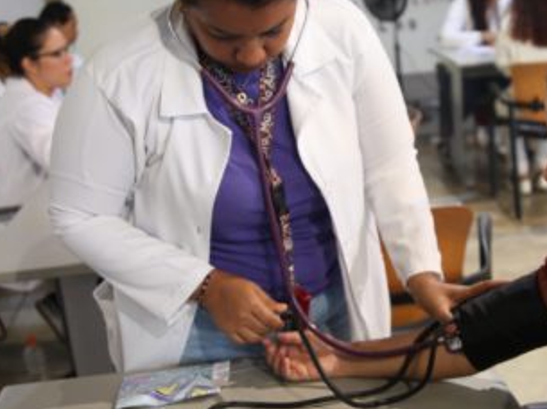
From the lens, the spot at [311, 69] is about 1.8 meters away.
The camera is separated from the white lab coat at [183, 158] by 1.8 meters.
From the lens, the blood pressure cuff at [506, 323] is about 1.7 meters away.
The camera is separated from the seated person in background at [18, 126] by 3.3 meters.
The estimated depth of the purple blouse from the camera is 1.8 meters.
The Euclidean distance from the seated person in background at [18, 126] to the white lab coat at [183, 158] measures 1.7 meters.
